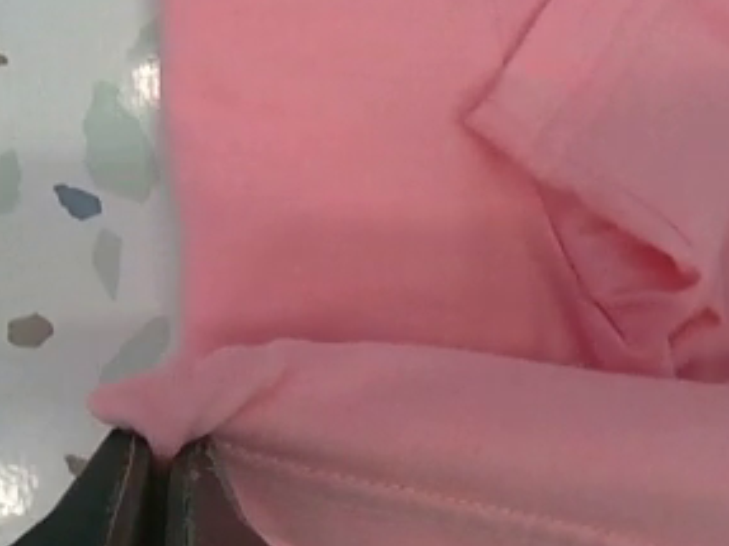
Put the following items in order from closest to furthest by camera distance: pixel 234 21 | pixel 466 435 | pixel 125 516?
pixel 125 516
pixel 466 435
pixel 234 21

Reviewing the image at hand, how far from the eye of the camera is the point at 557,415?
6.23 inches

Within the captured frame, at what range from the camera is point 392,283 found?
22.4cm

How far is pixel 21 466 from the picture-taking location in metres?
0.22

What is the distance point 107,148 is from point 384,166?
0.06 m

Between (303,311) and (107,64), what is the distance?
0.07 meters

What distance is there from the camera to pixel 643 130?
226 mm

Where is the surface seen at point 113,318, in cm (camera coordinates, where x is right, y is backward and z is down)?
(-5.8, -22.2, 1.0)

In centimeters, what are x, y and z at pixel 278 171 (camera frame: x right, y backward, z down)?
(-1.9, -21.9, -2.2)

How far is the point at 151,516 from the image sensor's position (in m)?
0.11

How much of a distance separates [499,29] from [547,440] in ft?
0.35

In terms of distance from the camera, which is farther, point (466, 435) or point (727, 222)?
point (727, 222)

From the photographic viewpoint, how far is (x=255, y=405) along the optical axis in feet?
0.48

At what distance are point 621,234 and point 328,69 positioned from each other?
0.242 feet

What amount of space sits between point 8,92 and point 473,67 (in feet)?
0.34

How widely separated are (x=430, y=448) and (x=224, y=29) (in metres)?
0.11

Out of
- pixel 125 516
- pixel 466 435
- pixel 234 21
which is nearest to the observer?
pixel 125 516

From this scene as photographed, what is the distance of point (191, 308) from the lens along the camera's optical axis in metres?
0.22

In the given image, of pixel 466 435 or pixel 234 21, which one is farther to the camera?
pixel 234 21

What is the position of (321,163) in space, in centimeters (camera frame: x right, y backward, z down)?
(-1.0, -22.0, -2.4)

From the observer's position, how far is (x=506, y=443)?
15.5cm

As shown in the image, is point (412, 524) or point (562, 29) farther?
point (562, 29)

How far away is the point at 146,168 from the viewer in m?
0.22
